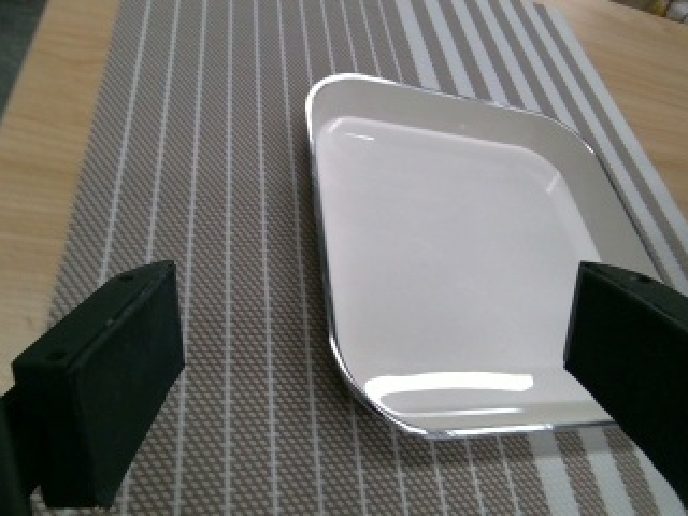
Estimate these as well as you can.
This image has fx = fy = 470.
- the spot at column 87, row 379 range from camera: 60 millimeters
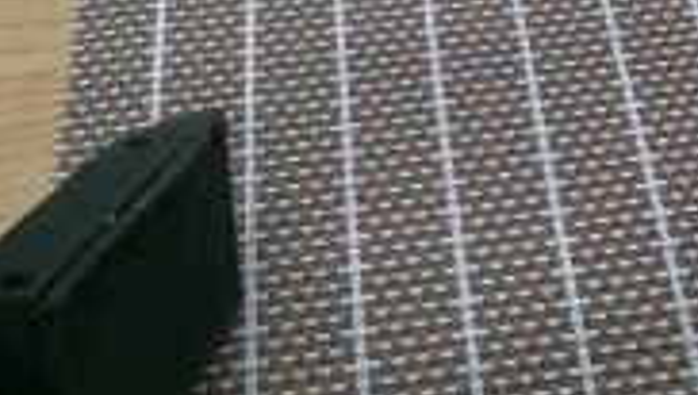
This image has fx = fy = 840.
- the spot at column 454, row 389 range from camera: 98 millimeters
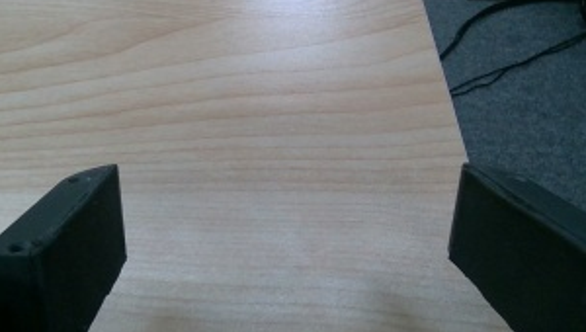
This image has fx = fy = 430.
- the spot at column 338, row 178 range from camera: 141 millimeters
